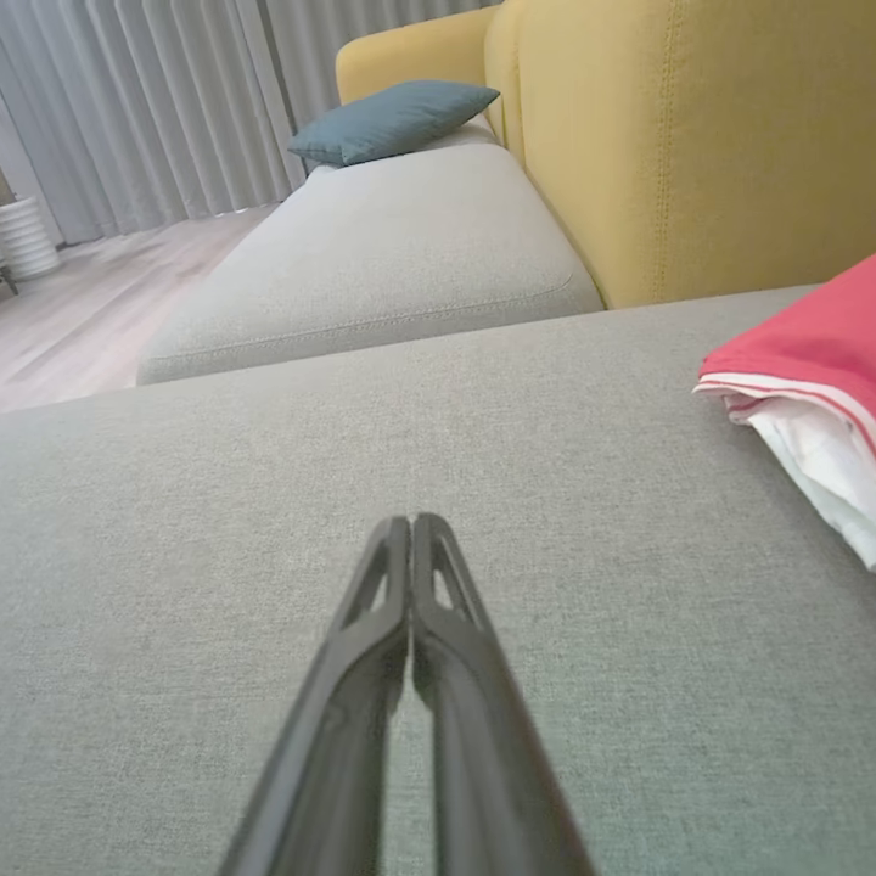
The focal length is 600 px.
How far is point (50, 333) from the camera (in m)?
2.181
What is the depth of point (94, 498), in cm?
35.1
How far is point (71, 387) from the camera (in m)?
1.657
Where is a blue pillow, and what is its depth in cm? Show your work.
Position in the image: (411, 113)
Opposite edges: (303, 156), (483, 86)
Size in the image = √((483 − 303)² + (156 − 86)²) = 193 px
Real size ≈ 54.2 cm
Distance = focal length × real size / size in the image = 600 × 54.2 / 193 = 168.5 cm
